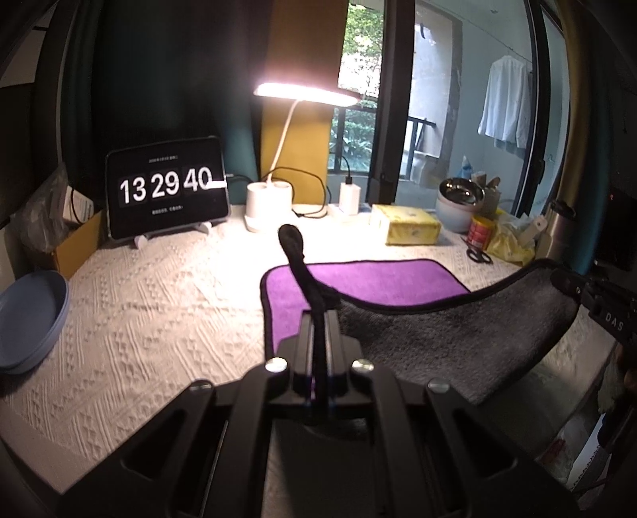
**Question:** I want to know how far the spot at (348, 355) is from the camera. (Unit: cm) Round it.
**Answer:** 8

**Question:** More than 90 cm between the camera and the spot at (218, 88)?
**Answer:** no

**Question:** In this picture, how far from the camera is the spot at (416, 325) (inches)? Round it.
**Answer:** 5

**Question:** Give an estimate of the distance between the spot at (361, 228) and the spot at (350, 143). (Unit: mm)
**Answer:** 2026

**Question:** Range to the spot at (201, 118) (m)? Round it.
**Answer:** 0.40

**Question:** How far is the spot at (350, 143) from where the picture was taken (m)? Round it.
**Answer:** 2.20

